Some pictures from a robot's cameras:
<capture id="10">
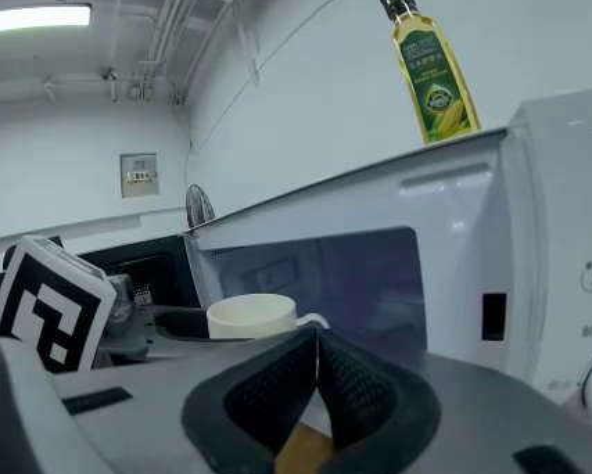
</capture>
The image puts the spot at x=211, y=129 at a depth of 75.8 inches.
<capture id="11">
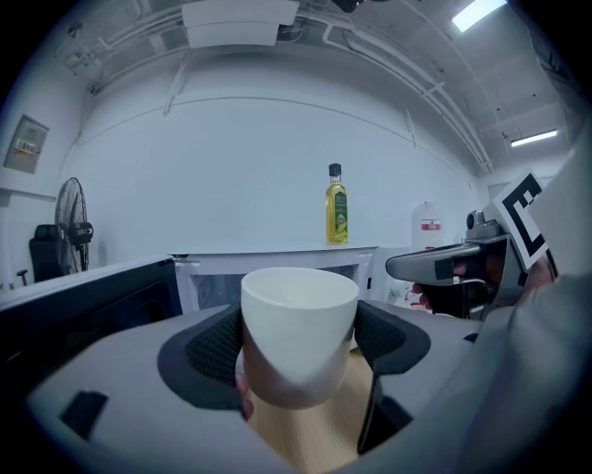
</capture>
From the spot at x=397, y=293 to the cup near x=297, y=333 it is 10.4 inches.
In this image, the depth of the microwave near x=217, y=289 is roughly 14.3 inches.
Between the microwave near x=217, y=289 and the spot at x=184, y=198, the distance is 29.6 inches.
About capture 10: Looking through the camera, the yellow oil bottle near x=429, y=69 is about 4.7 inches away.
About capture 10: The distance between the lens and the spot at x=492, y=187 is 2.2 inches.
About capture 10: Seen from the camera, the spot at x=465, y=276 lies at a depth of 2.8 inches.
